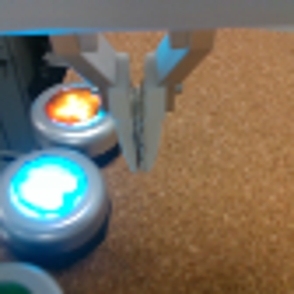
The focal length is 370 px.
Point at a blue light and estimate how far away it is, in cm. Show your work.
Pixel: (47, 187)
Edges: (22, 211), (72, 162)
Apparent size = √((72 − 22)² + (211 − 162)²) = 70 px
Real size ≈ 4.1 cm
Distance = focal length × real size ÷ apparent size = 370 × 4.1 ÷ 70 = 21.7 cm
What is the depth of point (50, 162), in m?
0.230
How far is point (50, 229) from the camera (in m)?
0.207
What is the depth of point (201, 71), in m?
0.372
